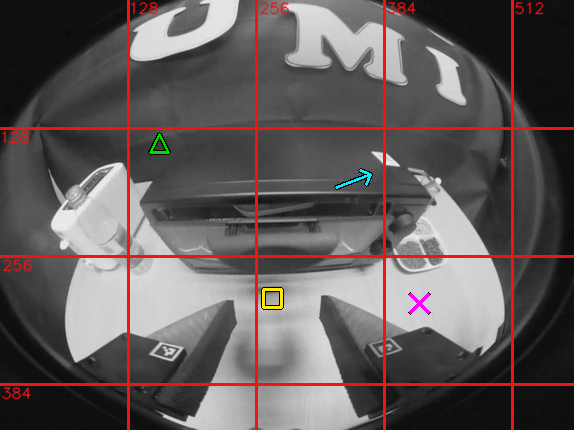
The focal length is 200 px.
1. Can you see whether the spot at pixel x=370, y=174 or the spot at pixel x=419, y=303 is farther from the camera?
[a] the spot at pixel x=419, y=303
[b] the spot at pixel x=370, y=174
a
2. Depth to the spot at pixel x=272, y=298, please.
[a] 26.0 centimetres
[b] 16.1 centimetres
a
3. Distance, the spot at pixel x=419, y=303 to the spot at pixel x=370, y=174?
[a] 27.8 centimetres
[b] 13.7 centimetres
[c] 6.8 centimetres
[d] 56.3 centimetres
a
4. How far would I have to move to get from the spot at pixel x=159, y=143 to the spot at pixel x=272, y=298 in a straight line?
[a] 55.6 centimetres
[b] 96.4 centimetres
a
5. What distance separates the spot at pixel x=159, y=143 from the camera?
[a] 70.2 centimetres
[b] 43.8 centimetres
b
